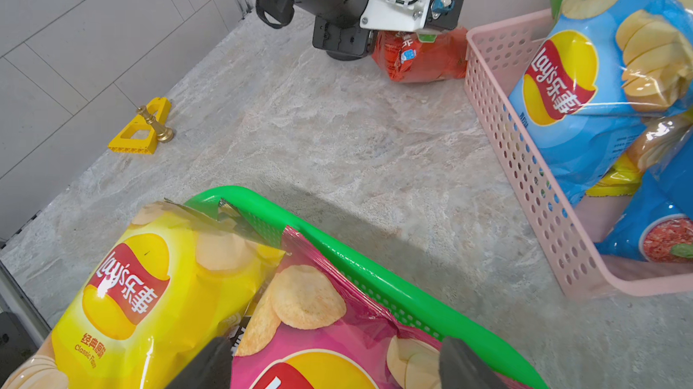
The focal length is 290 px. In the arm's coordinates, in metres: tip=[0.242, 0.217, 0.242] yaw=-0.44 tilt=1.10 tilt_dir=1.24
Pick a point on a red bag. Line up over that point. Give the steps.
Red bag: at (426, 60)
Where the gripper would land: (371, 375)
Offset right in the image ~ 0.097 m
Offset up in the image ~ 0.365 m
Image right, in the arm's axes = (cos(yaw), sin(yaw)) = (cos(-0.44), sin(-0.44)) = (0.905, -0.426)
Image up, in the arm's axes = (-sin(yaw), cos(yaw)) = (0.426, 0.905)
Move = offset right * image right + offset up * image up = 0.097 * (0.905, -0.426) + 0.365 * (0.426, 0.905) = (0.243, 0.289) m
New position = tip + move = (0.242, 0.217) + (0.243, 0.289) = (0.485, 0.506) m
Length of the move = sqrt(0.243**2 + 0.289**2) = 0.378 m
Lined up already (within 0.02 m)? 0.378 >= 0.02, so no
